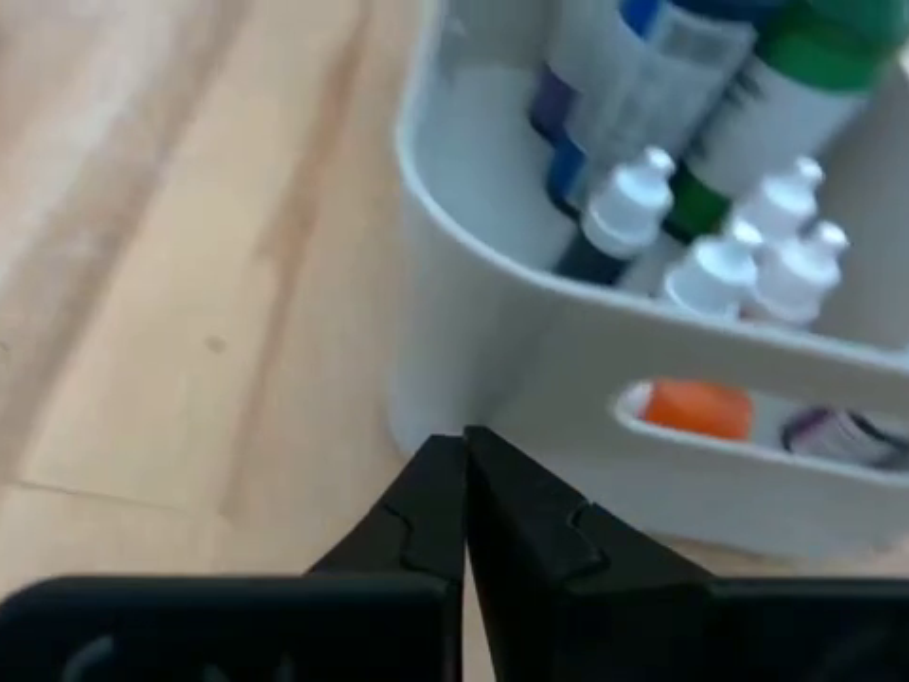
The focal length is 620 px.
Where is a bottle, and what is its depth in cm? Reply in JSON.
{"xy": [826, 50], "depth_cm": 15.8}
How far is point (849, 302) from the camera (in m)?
0.177
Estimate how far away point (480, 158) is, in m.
0.213
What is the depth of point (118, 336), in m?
0.153
